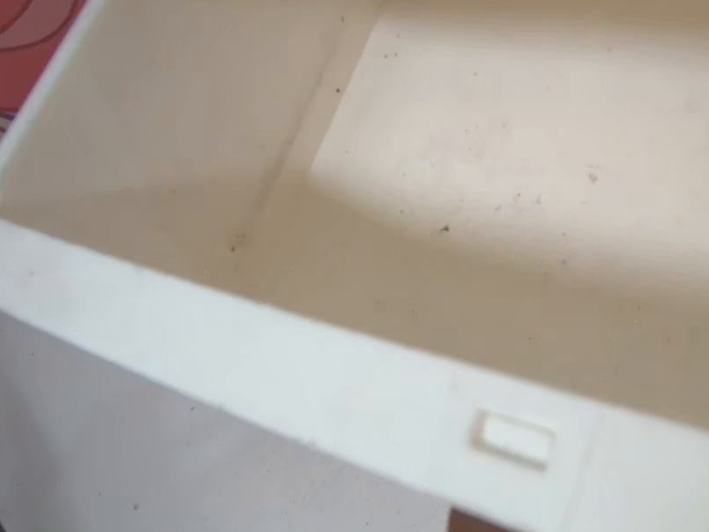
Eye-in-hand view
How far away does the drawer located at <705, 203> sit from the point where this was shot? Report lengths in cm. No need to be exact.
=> It's 10 cm away.
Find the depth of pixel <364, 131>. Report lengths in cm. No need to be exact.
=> Depth: 16 cm.
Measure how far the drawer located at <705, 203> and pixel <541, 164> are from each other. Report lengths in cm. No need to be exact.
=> Approximately 4 cm.
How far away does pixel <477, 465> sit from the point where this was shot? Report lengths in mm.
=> The depth is 66 mm.
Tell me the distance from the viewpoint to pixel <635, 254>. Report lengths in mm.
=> Somewhere near 110 mm.
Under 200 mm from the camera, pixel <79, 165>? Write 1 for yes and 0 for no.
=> 1
